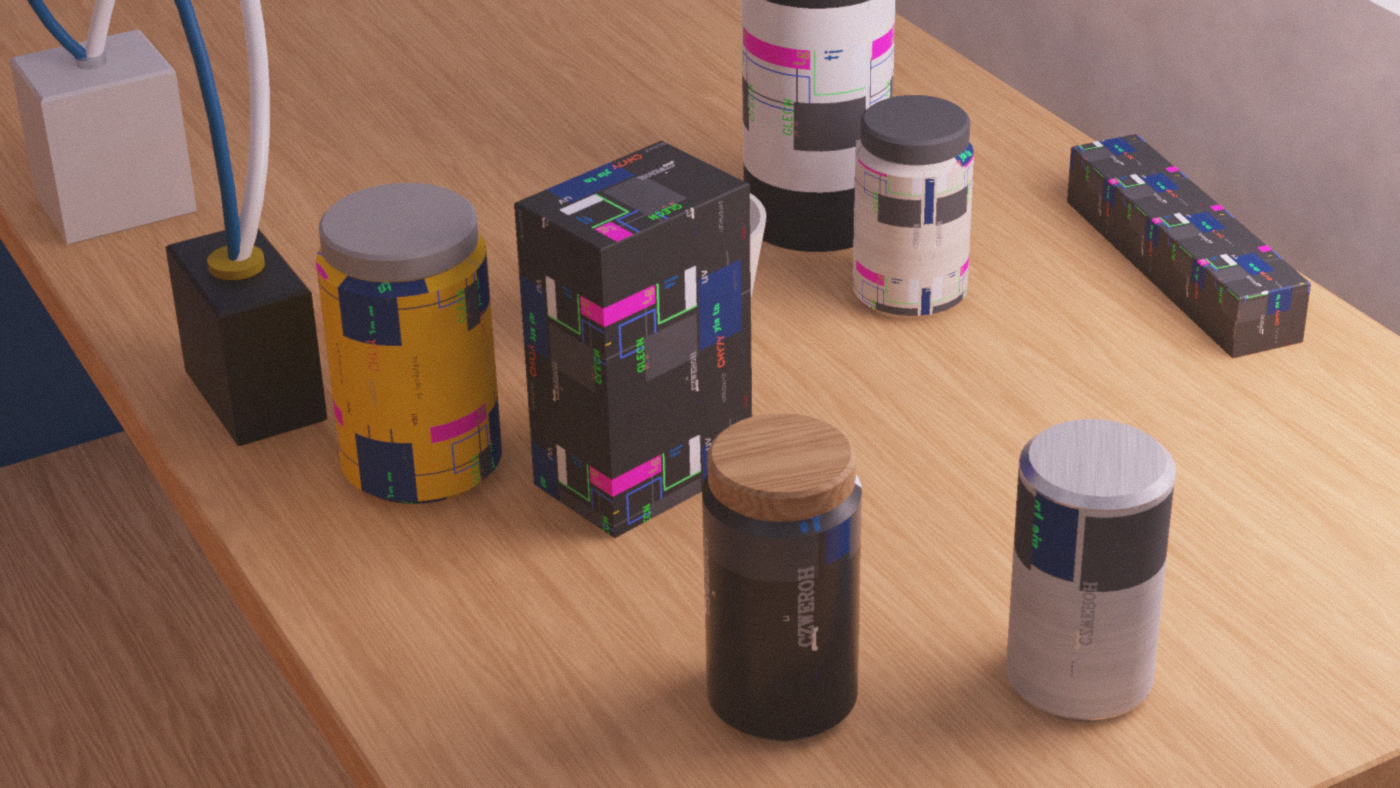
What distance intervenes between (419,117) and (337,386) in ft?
1.41

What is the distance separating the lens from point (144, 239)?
4.768ft

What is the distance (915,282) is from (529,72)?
0.41 m

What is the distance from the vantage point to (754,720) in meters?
1.05

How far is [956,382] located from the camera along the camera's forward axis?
51.26 inches

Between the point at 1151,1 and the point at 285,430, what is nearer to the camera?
the point at 285,430

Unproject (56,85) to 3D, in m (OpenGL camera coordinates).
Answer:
(-0.376, 0.180, -1.411)

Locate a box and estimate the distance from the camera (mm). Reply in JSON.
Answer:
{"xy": [1188, 246], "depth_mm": 1342}

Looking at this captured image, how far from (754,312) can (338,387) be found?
27.6cm

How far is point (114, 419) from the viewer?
2845mm

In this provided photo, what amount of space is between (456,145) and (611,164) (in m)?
0.40

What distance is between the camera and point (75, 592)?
8.523 feet

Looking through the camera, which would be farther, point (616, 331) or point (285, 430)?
point (285, 430)

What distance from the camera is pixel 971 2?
174.8cm

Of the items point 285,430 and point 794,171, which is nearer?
point 285,430

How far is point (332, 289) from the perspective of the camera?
1158 millimetres

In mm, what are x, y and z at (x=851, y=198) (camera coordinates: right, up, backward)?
(88, 114, -1409)

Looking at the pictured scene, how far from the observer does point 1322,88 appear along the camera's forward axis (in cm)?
143.8
